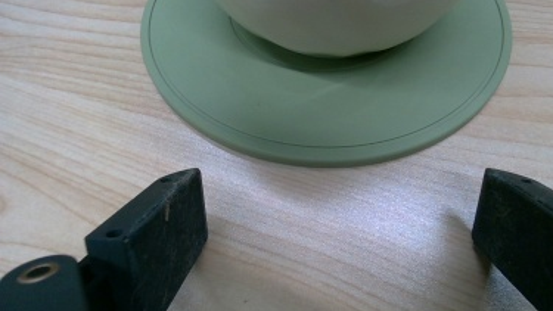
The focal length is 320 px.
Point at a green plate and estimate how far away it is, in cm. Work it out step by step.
Pixel: (294, 108)
Endpoints: (154, 81), (499, 81)
Span in pixels = 499 - 154 = 345 px
Physical span ≈ 13.3 cm
Distance = focal length × physical span / span in pixels = 320 × 13.3 / 345 = 12.3 cm
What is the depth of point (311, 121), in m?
0.113
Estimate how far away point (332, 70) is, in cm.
12.4
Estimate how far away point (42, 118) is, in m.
0.121
